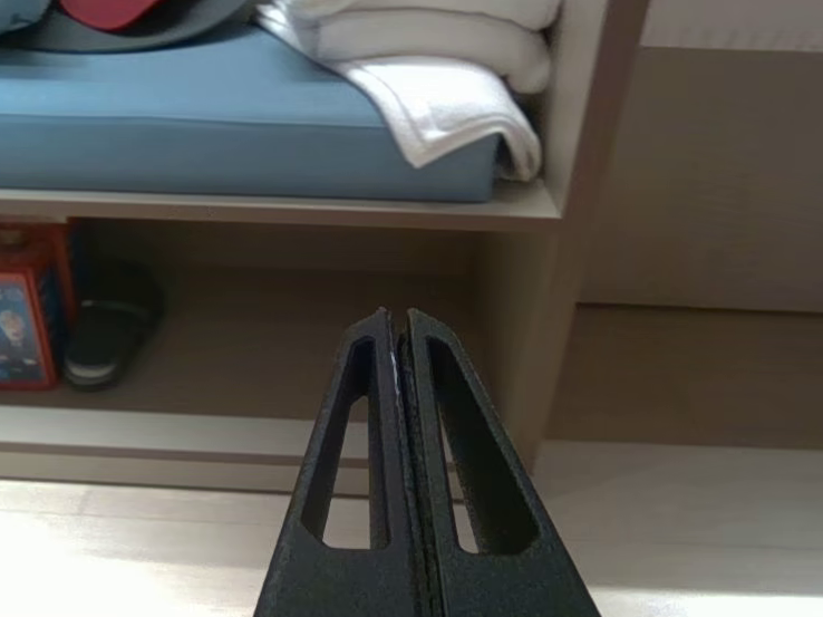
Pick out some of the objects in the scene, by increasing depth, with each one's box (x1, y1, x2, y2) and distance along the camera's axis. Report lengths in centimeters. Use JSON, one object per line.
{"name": "white folded towel", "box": [326, 56, 542, 181], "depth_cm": 73.4}
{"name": "white folded towel", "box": [258, 4, 551, 94], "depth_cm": 81.7}
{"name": "black slide sandal", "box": [64, 260, 165, 391], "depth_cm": 112.4}

